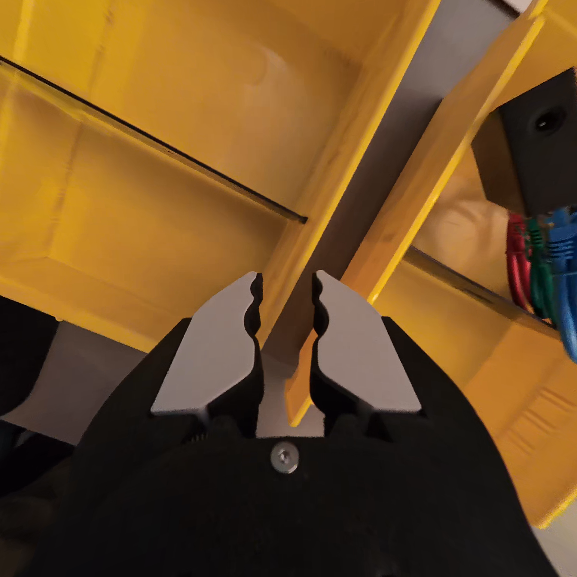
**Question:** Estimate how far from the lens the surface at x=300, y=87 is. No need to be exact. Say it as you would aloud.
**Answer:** One hundred ninety-nine millimetres.

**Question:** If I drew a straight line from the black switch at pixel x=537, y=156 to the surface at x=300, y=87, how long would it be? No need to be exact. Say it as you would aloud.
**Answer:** One hundred seventy-three millimetres.

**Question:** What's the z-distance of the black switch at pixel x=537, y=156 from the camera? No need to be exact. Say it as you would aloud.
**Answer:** One hundred six millimetres.

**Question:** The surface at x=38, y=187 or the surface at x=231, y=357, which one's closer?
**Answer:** The surface at x=231, y=357.

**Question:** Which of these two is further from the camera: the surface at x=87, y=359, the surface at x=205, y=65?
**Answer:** The surface at x=87, y=359.

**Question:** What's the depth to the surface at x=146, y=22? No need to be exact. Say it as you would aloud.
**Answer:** One hundred eighty-four millimetres.

